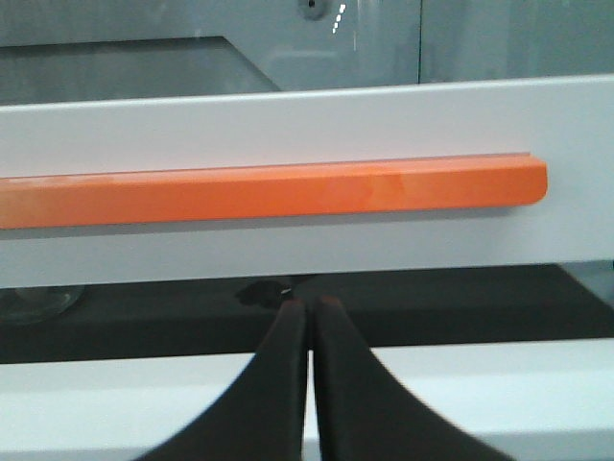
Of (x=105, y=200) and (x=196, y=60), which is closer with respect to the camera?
(x=105, y=200)

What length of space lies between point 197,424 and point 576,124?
236 mm

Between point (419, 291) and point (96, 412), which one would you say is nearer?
point (96, 412)

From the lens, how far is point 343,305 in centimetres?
37.4

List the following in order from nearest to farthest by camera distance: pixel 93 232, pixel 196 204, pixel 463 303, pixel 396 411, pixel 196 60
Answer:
pixel 396 411, pixel 196 204, pixel 93 232, pixel 463 303, pixel 196 60

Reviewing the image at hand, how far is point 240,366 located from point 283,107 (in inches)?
5.72

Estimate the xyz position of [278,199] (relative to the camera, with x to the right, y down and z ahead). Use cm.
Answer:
(-1.5, -0.8, 23.0)

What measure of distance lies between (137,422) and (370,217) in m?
0.155

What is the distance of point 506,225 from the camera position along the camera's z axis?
0.826 feet

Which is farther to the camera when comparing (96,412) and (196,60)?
(196,60)

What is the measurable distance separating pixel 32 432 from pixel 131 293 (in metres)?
0.181

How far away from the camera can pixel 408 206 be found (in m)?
0.230

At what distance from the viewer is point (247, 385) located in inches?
3.05

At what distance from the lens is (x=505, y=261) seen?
257mm

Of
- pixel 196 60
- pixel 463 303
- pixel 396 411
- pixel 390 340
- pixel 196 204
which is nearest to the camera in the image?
pixel 396 411

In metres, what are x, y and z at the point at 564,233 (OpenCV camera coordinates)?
(0.134, 0.010, 0.253)

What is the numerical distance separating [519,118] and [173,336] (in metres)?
0.264

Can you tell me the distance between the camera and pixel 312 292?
0.398 metres

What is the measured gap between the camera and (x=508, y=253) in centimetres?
25.6

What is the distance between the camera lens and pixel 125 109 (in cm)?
23.9

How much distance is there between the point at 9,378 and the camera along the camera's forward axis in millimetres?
270

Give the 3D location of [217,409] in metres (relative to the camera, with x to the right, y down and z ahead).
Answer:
(-0.014, 0.029, 0.071)

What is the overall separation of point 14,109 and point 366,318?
256 mm
